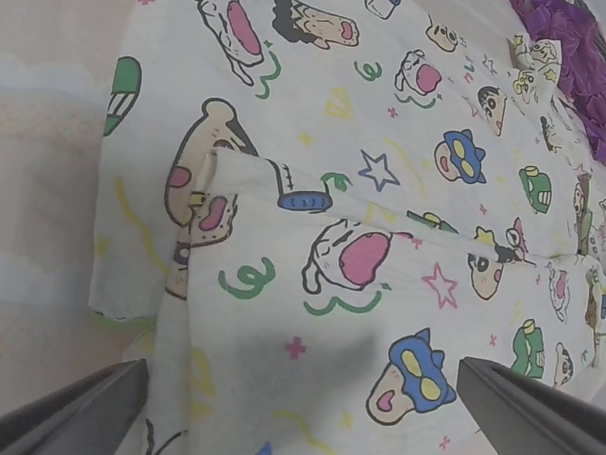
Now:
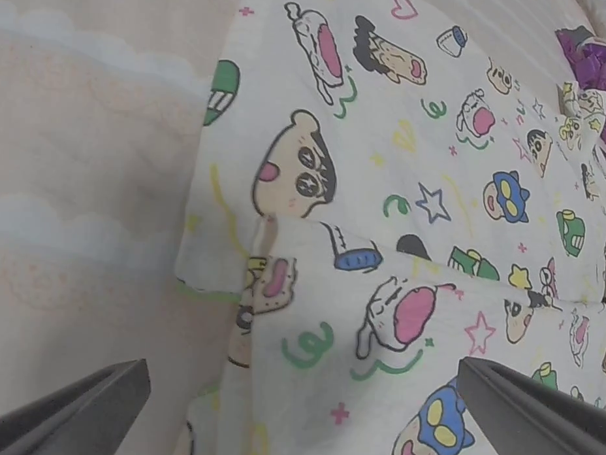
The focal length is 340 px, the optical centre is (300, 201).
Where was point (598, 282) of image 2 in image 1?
[571, 235]
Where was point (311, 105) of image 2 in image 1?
[225, 91]
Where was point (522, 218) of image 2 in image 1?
[479, 178]
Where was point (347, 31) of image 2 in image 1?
[264, 2]
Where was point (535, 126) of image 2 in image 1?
[486, 83]
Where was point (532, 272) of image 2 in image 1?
[498, 234]
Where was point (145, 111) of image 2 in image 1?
[40, 129]
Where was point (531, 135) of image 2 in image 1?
[483, 93]
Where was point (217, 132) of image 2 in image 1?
[120, 140]
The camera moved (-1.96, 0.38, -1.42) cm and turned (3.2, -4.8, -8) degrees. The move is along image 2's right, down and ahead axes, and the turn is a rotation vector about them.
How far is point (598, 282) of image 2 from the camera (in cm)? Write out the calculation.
In image 1: (571, 235)
Lens distortion: too large to triangulate
Depth by eye ≈ 29.8 cm
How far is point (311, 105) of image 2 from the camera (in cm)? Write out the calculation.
In image 1: (225, 91)
Lens distortion: small
Corrected for the turn = (225, 91) rotated by (-3.2, 4.8, 8) degrees = (269, 106)
Parallax in x = 269 − 311 = -42 px
Pixels from centre = 269 − 300 = -31 px
Depth = (focal length × move right − pixels from centre × move ahead) ÷ parallax = (340 × (-1.96) − (-31) × (-1.42)) ÷ (-42) = (-666.4 − 44.02) ÷ (-42) = -710.42 ÷ (-42) = 16.9 cm
